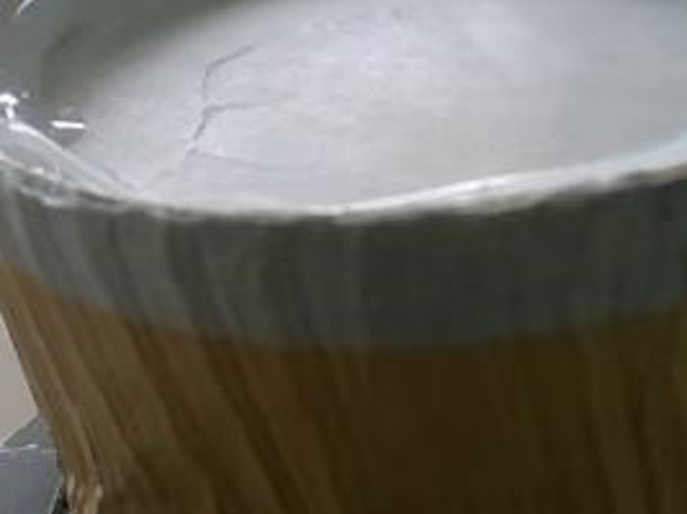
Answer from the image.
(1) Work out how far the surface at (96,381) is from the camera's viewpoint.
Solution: About 5.5 cm.
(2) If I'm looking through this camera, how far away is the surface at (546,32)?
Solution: About 7.1 cm.
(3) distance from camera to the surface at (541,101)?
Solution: About 6.6 cm.
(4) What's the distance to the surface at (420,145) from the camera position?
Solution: About 6.4 cm.
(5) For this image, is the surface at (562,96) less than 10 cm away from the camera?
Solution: Yes.
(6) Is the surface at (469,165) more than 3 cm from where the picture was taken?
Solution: Yes.
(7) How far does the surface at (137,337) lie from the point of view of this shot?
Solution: About 5.3 cm.
